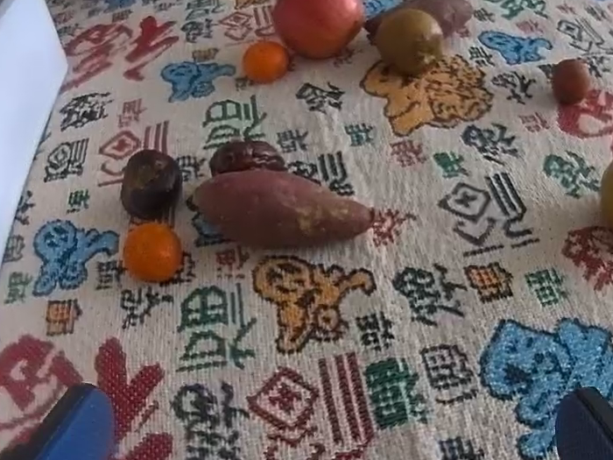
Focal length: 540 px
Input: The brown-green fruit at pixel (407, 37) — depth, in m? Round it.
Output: 0.36 m
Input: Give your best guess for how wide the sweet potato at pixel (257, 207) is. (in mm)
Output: 38 mm
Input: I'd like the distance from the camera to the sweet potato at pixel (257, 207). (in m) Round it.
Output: 0.27 m
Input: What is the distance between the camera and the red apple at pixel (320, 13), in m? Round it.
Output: 0.37 m
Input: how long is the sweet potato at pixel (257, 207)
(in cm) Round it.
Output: 9 cm
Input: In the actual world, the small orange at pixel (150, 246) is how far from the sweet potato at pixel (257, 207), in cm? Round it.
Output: 6 cm
